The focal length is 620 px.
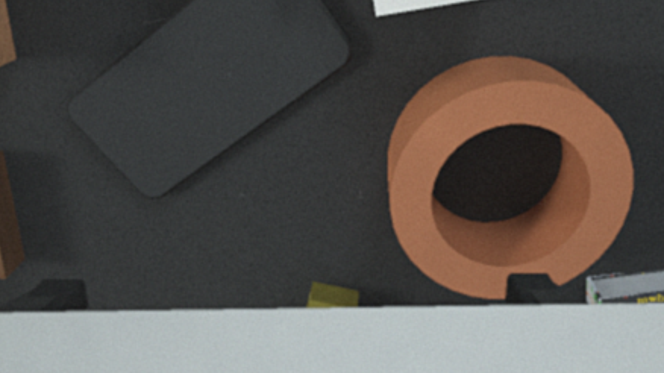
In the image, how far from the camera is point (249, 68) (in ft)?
1.040

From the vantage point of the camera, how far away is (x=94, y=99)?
32.8cm

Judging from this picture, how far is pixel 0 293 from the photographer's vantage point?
1.289 ft

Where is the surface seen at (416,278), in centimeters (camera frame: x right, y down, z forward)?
(5.1, 5.5, 37.2)

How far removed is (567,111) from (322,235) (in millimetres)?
155

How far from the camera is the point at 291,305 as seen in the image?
38.5 cm

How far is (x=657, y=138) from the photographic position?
328 mm

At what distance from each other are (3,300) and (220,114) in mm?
195

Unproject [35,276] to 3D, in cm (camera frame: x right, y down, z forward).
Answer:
(-18.1, 5.5, 38.6)

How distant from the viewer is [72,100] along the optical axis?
0.330m

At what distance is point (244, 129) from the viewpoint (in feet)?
1.084

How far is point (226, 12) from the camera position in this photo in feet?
1.005

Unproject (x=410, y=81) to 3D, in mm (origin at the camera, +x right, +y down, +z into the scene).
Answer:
(41, -55, 323)

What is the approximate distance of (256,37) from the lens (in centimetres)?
31.0

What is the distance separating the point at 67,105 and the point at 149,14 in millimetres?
66
